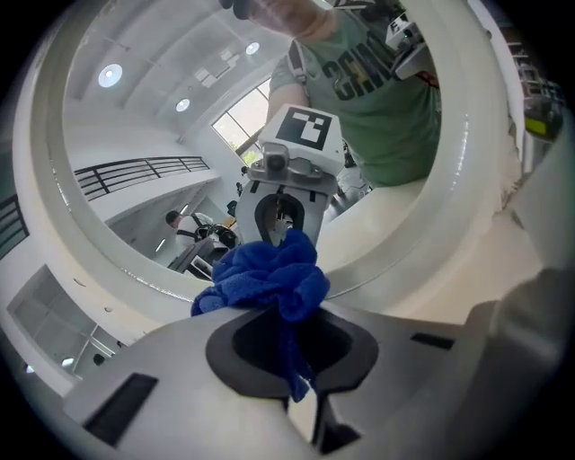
(1) depth of the surface at (x=260, y=223)
A. 12.1 cm
B. 4.9 cm
C. 7.7 cm
Solution: A
(2) How far would I have to move to get from the surface at (x=243, y=286) to the surface at (x=302, y=202) in a straight line?
A. 8.9 cm
B. 39.7 cm
C. 18.8 cm
D. 4.2 cm
Solution: A
(3) What's the distance from my viewpoint to the surface at (x=246, y=211)?
A. 3.0 cm
B. 12.4 cm
C. 6.2 cm
D. 25.1 cm
Solution: B
(4) Quick one: depth of the surface at (x=251, y=197)?
A. 12.8 cm
B. 7.5 cm
Solution: A
(5) The surface at (x=251, y=197) is how far from the surface at (x=301, y=181)?
A. 28.7 cm
B. 16.2 cm
C. 9.1 cm
D. 5.2 cm
Solution: D
(6) Estimate the camera's range to the surface at (x=243, y=286).
A. 8.8 cm
B. 18.0 cm
C. 4.3 cm
Solution: A
(7) Looking at this photo, is the surface at (x=301, y=181) farther from the camera than the surface at (x=337, y=326)?
A. No
B. Yes
Solution: B
